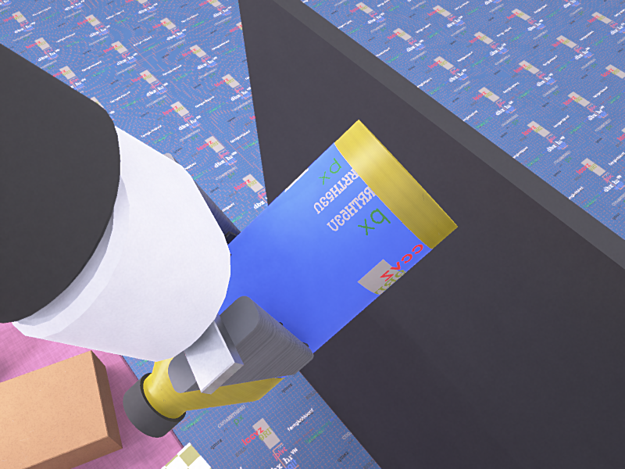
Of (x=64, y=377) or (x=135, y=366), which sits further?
(x=135, y=366)

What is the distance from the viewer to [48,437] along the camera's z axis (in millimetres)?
543

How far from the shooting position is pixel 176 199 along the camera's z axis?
197 millimetres

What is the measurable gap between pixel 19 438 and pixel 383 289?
0.44m

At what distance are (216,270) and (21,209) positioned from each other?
0.07 m

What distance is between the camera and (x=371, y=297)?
261 millimetres

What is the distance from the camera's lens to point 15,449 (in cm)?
53.7

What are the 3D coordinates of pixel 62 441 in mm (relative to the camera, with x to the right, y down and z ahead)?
(-231, 191, 540)

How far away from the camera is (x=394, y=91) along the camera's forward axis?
0.49m

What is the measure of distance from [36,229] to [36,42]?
7.773 feet

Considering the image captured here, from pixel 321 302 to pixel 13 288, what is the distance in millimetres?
127

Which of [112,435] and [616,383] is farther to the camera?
[112,435]

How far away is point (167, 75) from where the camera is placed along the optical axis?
6.801 ft

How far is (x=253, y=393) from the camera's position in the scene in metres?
0.27

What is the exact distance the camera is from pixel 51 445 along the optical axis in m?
0.54

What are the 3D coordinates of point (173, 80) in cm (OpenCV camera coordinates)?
(-48.8, -54.2, 205.9)

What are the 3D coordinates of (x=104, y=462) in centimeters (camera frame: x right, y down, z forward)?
(-20.4, 22.3, 57.4)

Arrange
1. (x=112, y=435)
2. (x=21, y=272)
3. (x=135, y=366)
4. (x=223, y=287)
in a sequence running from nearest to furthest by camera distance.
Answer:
(x=21, y=272) → (x=223, y=287) → (x=112, y=435) → (x=135, y=366)

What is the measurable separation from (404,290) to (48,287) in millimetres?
568

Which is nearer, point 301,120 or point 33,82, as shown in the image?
point 33,82

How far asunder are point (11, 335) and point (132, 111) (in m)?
1.45

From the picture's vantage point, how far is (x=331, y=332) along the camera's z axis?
0.27 meters

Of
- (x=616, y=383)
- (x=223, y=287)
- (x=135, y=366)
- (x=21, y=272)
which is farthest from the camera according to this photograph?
(x=135, y=366)
